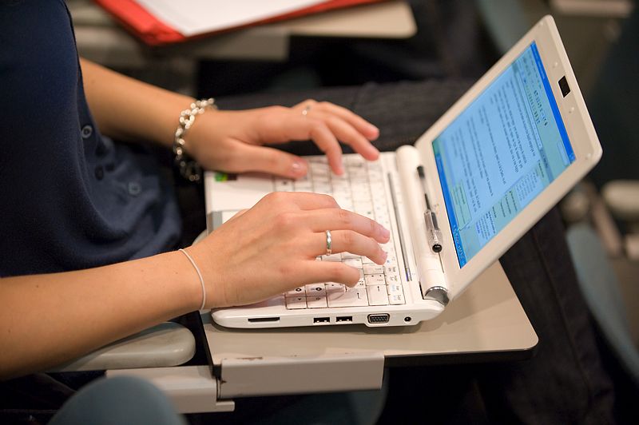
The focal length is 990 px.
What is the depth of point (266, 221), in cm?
76.4
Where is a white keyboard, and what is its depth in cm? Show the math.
Location: (365, 204)
Endpoints: (344, 156), (357, 306)
Apparent span = sqrt((357 - 344)^2 + (306 - 156)^2) = 151 px
Physical span: about 12.7 cm
Depth = focal length * physical span / apparent span = 990 * 12.7 / 151 = 83.3 cm
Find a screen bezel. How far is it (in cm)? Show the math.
Location: (552, 191)
Endpoints: (451, 294), (554, 23)
Apparent span = sqrt((554 - 451)^2 + (294 - 23)^2) = 290 px
Physical span: about 21.5 cm
Depth = focal length * physical span / apparent span = 990 * 21.5 / 290 = 73.4 cm
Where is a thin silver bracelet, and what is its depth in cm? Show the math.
Location: (179, 140)
Endpoints: (184, 176), (196, 101)
Apparent span = sqrt((196 - 184)^2 + (176 - 101)^2) = 76 px
Physical span: about 7.1 cm
Depth = focal length * physical span / apparent span = 990 * 7.1 / 76 = 92.5 cm
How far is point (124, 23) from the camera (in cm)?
102.2
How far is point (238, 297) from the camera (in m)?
0.743
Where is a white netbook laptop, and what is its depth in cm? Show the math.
Location: (457, 182)
Endpoints: (227, 326), (581, 99)
Apparent span = sqrt((581 - 227)^2 + (326 - 99)^2) = 421 px
Physical span: about 33.0 cm
Depth = focal length * physical span / apparent span = 990 * 33.0 / 421 = 77.6 cm
